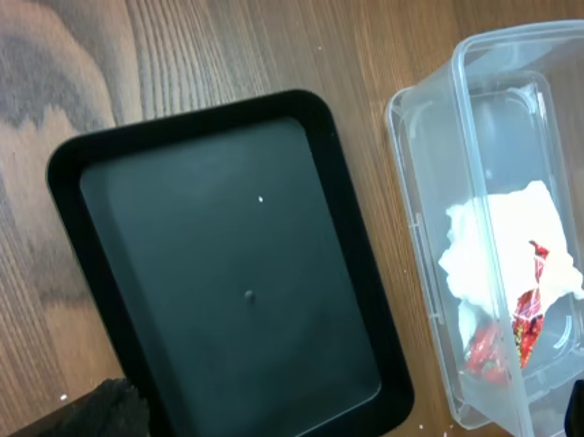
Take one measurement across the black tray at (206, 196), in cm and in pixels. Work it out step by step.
True span ≈ 19.3 cm
Edges: (108, 333), (370, 254)
Apparent span = sqrt((370 - 108)^2 + (333 - 254)^2) = 274 px
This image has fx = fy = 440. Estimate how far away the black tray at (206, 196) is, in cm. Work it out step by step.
Distance from the camera = focal length * true span / apparent span = 440 * 19.3 / 274 = 31.0 cm
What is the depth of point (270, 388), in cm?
34.7
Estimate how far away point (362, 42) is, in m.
0.37
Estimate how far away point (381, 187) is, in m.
0.38
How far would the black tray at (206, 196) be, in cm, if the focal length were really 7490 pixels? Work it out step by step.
Distance from the camera = focal length * true span / apparent span = 7490 * 19.3 / 274 = 527.6 cm
